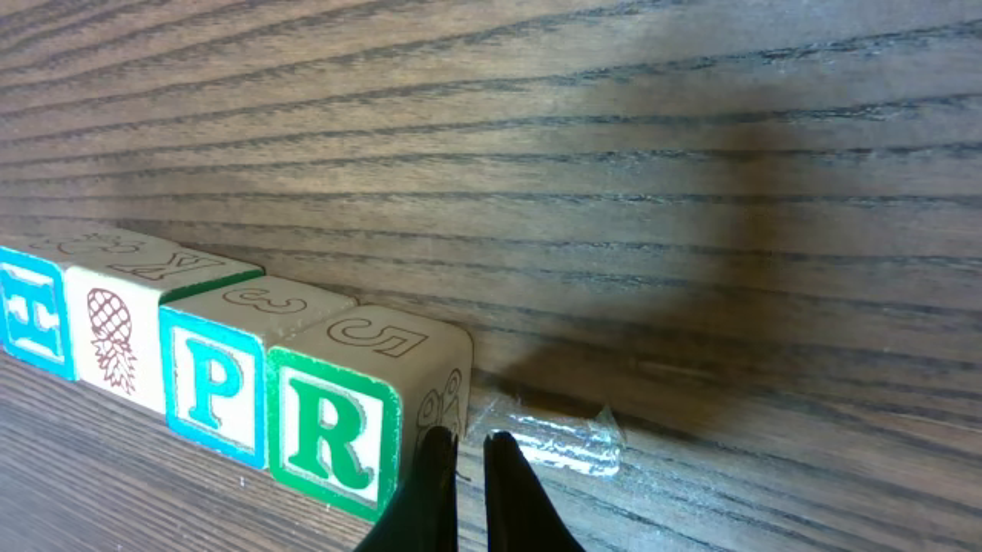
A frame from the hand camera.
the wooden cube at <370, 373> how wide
4.0 cm.
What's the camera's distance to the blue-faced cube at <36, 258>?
11.5 cm.
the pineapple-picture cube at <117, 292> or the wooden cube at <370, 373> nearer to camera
The wooden cube.
